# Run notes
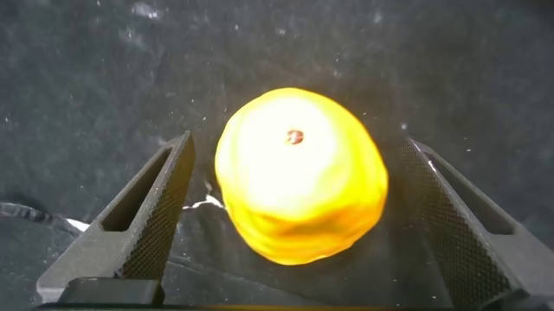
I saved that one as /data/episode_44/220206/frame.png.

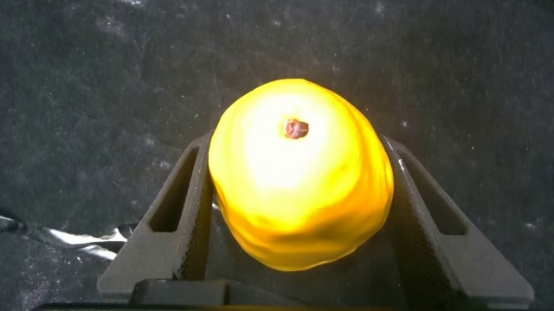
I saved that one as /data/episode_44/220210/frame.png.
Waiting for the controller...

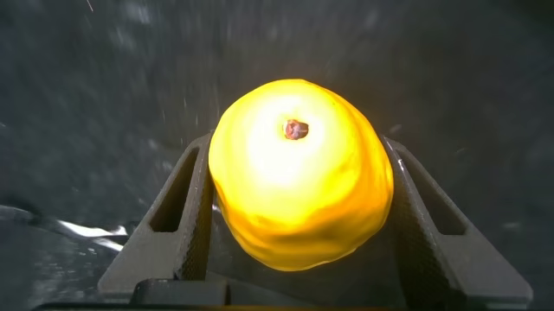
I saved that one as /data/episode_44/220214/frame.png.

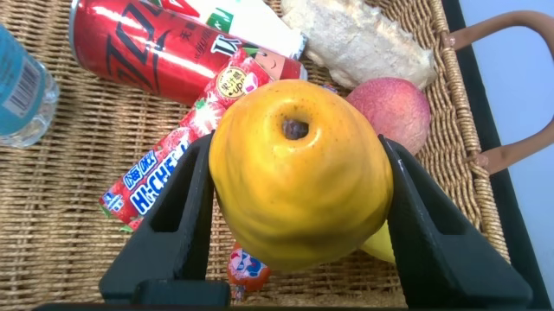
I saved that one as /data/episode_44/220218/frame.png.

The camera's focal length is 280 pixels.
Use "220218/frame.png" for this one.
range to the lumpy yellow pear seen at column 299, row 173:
73 mm
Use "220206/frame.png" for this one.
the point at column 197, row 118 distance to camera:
145 mm
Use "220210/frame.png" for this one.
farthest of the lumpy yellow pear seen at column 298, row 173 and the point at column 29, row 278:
the point at column 29, row 278
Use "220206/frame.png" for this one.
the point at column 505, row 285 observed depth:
65 mm
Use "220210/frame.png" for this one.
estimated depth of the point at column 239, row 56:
135 mm
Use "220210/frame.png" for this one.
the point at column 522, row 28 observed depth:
145 mm
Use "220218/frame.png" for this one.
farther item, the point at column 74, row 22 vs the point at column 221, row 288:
the point at column 74, row 22
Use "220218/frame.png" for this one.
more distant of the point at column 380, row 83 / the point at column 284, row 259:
the point at column 380, row 83
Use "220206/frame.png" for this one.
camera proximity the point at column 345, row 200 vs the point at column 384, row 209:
the point at column 345, row 200
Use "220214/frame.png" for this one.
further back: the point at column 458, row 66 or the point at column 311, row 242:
the point at column 458, row 66
